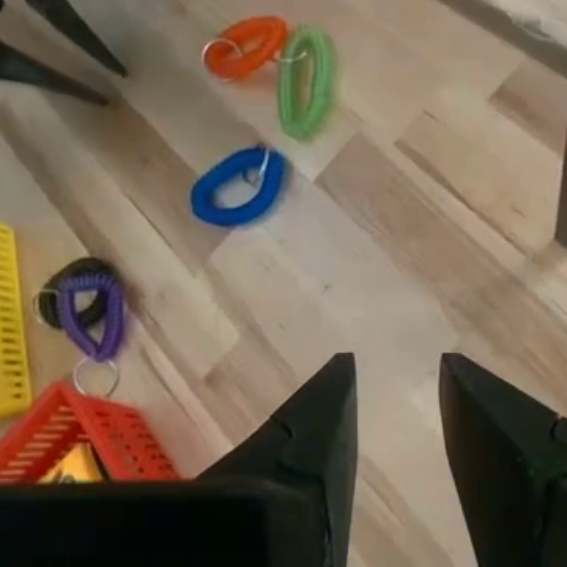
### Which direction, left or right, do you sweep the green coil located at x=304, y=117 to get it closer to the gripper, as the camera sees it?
Right

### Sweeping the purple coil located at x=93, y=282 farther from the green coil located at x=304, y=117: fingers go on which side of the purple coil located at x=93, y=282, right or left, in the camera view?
Right

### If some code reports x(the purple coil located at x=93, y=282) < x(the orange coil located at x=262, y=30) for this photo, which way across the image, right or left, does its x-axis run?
Right

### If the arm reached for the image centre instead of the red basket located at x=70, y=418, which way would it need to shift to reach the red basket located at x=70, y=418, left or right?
Left

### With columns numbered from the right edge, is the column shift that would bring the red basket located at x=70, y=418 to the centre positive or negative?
Negative

